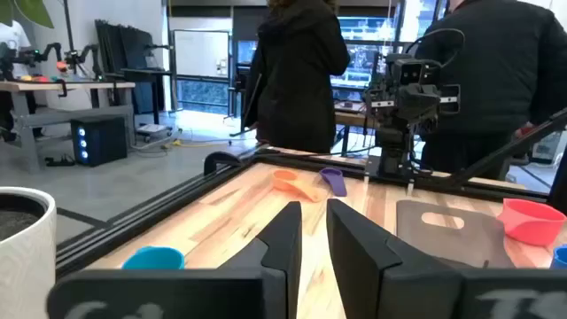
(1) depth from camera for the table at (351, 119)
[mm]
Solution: 2087
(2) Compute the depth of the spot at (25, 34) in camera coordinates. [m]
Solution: 3.201
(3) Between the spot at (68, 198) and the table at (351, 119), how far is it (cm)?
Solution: 238.5
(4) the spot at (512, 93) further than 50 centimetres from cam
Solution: yes
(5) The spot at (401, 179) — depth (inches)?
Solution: 27.7
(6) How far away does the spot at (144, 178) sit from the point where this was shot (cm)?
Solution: 290.0
